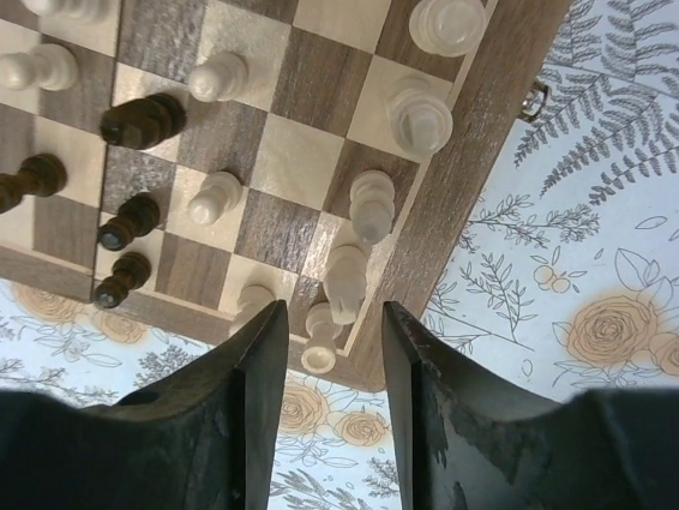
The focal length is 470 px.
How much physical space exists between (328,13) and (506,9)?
59 mm

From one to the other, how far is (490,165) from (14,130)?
0.19 m

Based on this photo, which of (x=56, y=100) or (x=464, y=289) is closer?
(x=56, y=100)

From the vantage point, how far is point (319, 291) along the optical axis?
0.20 meters

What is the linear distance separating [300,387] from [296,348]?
0.172ft

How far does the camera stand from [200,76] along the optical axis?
144 mm

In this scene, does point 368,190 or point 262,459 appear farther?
point 368,190

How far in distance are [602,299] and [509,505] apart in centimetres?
20.4

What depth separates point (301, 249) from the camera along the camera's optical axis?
196mm

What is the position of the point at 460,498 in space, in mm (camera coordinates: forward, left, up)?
(62, -16, -33)

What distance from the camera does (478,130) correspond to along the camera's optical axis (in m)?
0.17

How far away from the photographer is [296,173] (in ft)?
0.60

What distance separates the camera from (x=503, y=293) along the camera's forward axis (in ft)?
0.74

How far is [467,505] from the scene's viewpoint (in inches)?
2.43

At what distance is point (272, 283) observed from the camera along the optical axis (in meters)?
0.20

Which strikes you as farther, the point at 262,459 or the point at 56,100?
the point at 56,100

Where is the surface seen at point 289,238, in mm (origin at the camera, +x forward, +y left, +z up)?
(194, 21, 7)

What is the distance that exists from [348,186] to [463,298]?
87 mm

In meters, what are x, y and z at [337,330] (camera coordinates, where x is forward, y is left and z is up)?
(0.210, 0.001, -0.034)

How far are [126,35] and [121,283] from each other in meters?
0.09

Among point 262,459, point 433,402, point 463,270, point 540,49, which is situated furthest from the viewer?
point 463,270

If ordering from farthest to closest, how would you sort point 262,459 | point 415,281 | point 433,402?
point 415,281
point 262,459
point 433,402

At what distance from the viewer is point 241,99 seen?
0.563ft
